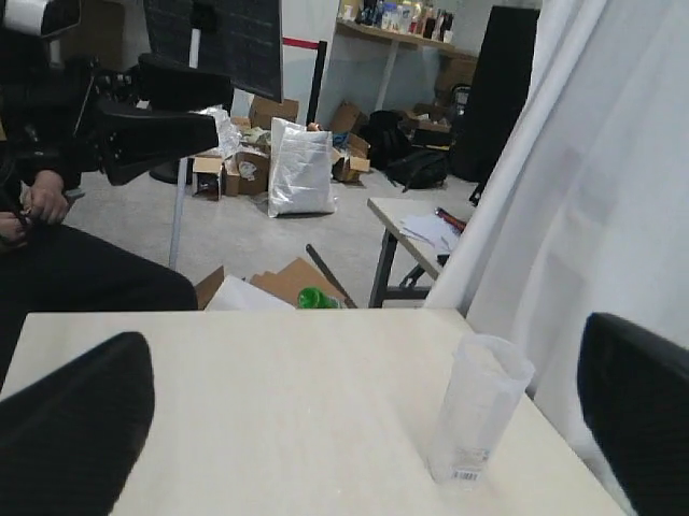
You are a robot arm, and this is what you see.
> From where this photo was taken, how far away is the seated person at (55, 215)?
119.5 centimeters
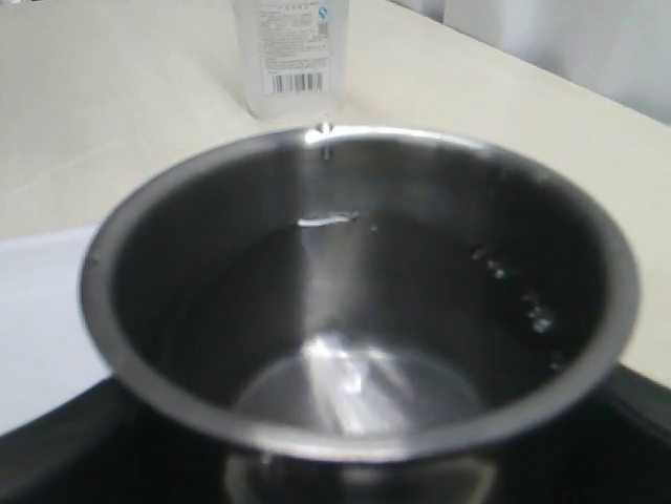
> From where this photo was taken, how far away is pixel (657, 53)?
32.7 centimeters
